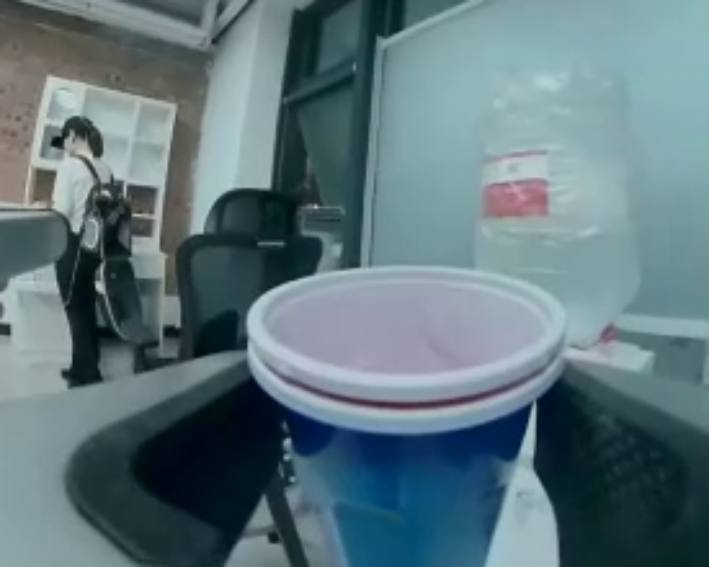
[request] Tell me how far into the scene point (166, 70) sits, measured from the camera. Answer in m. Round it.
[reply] About 2.73 m.
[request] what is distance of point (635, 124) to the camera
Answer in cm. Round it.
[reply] About 85 cm.
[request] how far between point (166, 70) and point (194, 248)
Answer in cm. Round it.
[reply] About 254 cm.
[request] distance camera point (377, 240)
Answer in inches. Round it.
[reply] About 71 in.
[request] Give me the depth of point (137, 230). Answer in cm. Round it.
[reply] About 278 cm.
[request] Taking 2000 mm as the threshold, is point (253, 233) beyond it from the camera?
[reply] No.
